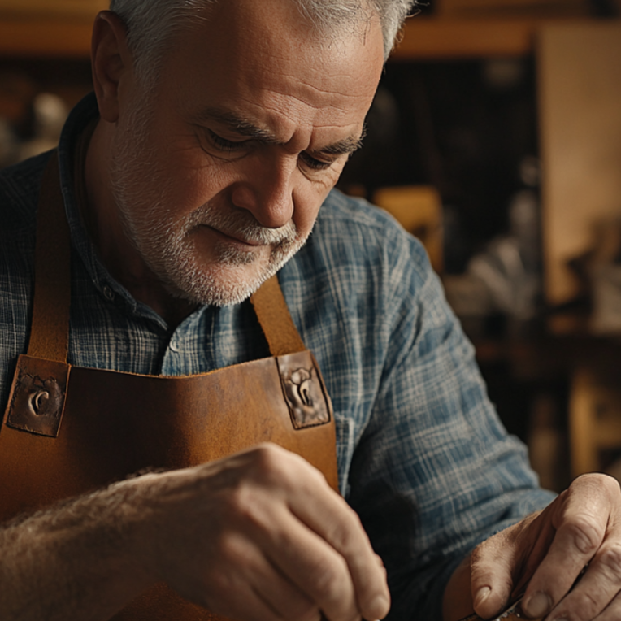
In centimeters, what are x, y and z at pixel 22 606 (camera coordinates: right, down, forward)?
(-29, 30, 88)

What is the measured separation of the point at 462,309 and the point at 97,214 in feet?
4.95

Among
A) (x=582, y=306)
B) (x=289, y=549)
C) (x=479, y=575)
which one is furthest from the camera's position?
(x=582, y=306)

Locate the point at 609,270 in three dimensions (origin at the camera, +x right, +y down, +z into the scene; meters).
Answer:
(0.83, -0.11, 2.50)

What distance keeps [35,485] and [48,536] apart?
12.3 inches

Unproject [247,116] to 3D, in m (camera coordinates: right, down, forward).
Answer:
(-0.08, -0.24, 1.11)

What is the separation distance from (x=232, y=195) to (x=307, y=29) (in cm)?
24

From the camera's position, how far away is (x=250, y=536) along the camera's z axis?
2.56 ft

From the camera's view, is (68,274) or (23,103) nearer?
(68,274)

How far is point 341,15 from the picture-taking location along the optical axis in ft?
3.76

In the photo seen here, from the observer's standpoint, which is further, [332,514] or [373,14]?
[373,14]

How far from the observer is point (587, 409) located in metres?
2.70

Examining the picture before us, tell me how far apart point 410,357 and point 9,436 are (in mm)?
659

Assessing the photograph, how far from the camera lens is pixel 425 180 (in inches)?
114

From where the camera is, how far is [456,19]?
8.98 feet

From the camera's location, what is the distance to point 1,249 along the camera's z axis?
1.29 meters

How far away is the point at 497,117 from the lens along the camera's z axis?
2891mm

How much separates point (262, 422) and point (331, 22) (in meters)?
0.57

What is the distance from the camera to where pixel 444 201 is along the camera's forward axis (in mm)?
2898

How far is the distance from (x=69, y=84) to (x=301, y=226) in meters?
1.92

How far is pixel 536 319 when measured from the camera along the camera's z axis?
2.71m

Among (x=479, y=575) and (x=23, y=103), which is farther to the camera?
(x=23, y=103)

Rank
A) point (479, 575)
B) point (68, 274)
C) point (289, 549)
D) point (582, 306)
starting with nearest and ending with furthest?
point (289, 549)
point (479, 575)
point (68, 274)
point (582, 306)
